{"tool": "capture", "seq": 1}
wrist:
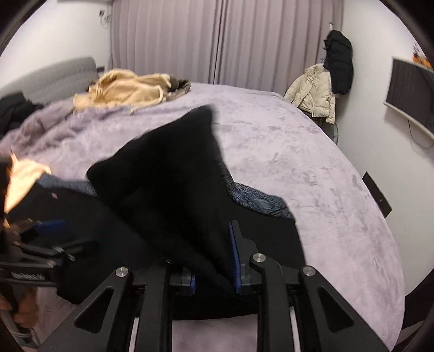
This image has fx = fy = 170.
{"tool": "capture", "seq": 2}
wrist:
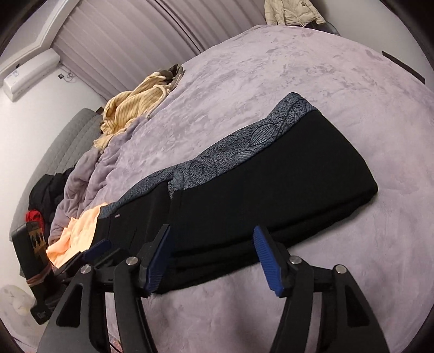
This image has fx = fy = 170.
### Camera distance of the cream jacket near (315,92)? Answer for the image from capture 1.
129.1 centimeters

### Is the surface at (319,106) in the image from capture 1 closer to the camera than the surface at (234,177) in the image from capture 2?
No

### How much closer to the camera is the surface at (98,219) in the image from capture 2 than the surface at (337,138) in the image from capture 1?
93.8 centimeters

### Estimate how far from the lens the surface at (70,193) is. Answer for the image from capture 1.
23.4 centimeters

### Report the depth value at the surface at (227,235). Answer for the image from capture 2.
15.4 centimeters

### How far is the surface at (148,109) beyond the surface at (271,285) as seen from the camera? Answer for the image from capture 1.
58.0 centimeters

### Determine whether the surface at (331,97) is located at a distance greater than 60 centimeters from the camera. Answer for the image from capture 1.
Yes

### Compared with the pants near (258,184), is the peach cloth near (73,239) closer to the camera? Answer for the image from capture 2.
No

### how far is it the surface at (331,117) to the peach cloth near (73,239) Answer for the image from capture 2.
95.6 centimeters

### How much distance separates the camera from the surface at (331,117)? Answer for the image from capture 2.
17.6 centimeters

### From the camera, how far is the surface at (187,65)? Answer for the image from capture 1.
146.3 centimeters

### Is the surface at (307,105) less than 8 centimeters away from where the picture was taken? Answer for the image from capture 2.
No

